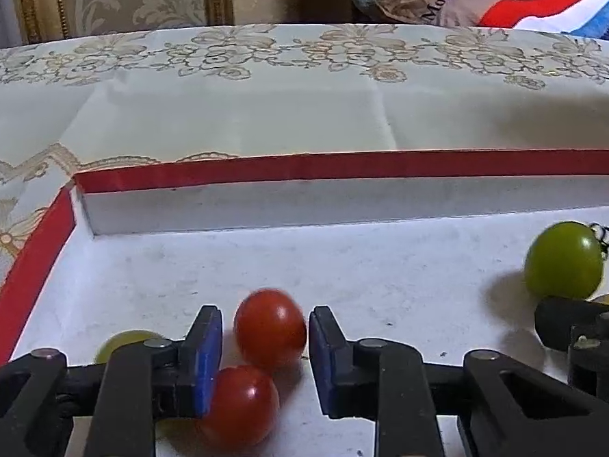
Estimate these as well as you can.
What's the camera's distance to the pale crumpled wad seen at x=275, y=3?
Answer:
No pale crumpled wad in view.
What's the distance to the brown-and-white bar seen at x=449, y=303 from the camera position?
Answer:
Brown-and-white bar not visible.
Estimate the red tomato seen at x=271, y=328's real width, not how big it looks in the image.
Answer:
23 millimeters.
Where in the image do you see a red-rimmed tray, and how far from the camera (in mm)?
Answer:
x=372, y=161, 225 millimeters
